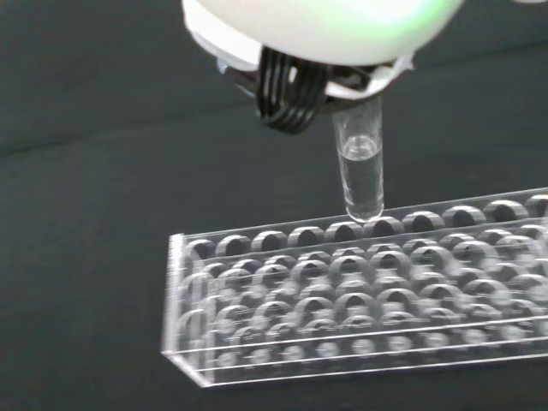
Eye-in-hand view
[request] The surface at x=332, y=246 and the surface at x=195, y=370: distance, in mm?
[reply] approx. 134 millimetres
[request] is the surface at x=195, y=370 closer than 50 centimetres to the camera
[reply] yes
